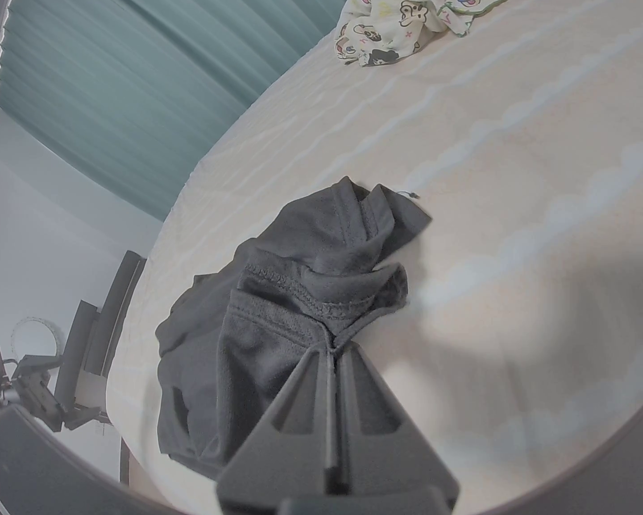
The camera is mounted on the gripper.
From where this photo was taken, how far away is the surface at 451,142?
Somewhere near 13.3 centimetres.
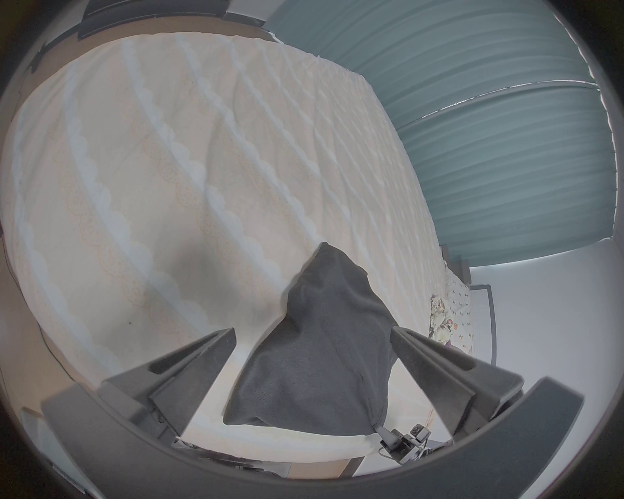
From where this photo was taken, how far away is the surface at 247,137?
Somewhere near 16.4 centimetres.
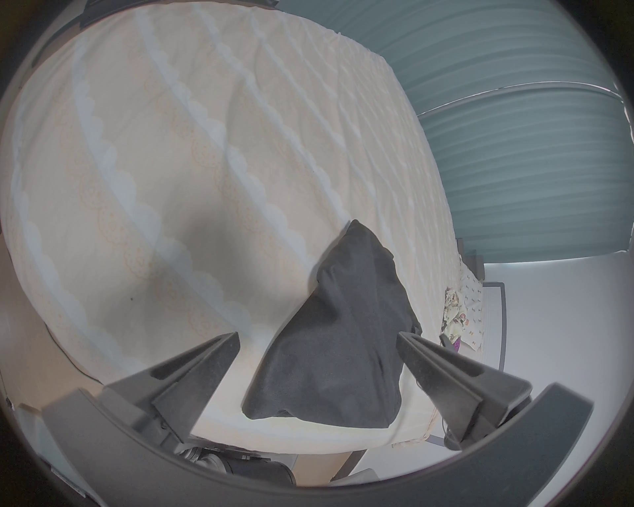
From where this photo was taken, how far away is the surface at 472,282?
Somewhere near 117.1 centimetres.
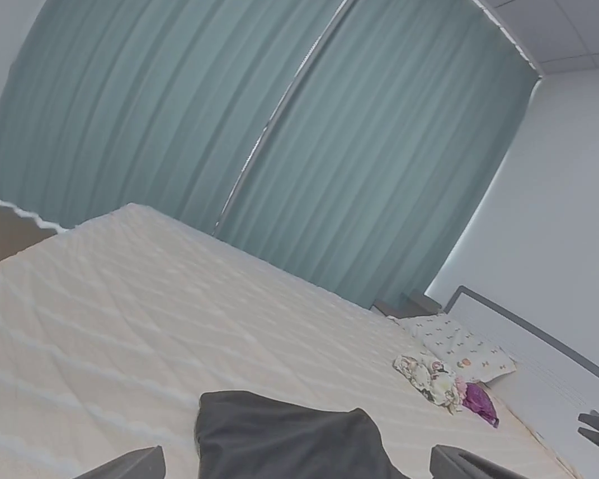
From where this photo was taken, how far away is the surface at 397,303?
Somewhere near 219.5 centimetres.
